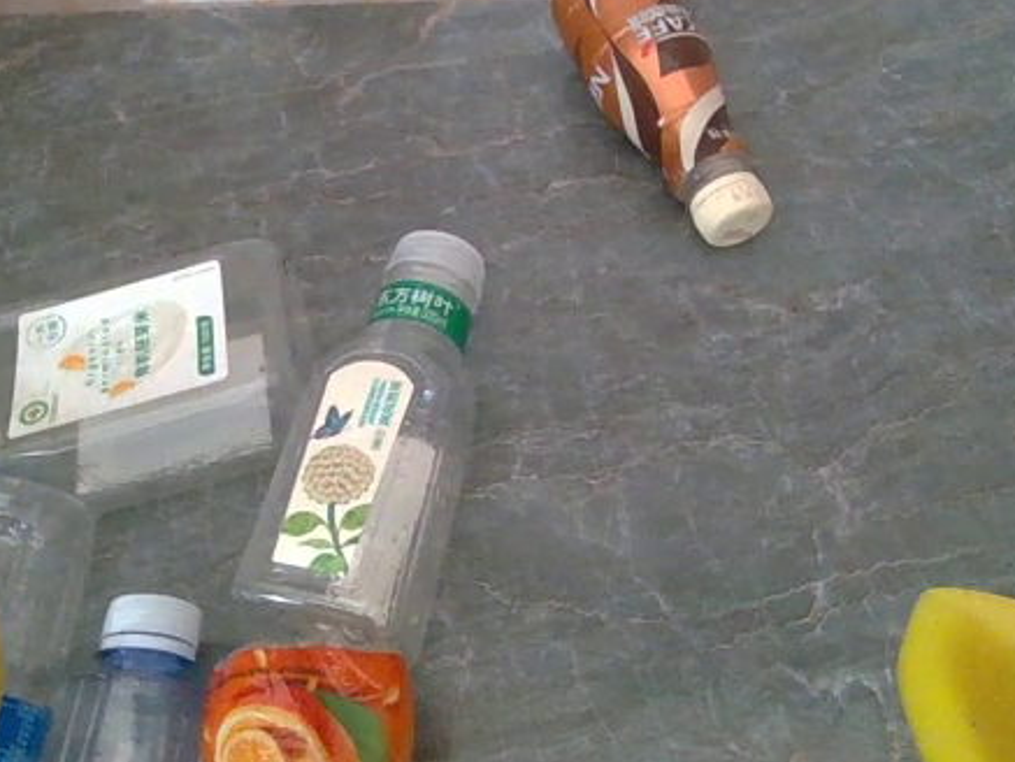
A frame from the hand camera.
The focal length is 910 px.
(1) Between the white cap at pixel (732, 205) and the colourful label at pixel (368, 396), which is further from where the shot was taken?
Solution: The white cap.
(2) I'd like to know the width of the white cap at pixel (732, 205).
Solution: 1.2in.
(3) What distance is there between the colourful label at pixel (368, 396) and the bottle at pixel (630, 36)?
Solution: 8.5in.
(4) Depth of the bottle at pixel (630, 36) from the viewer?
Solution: 16.5in.
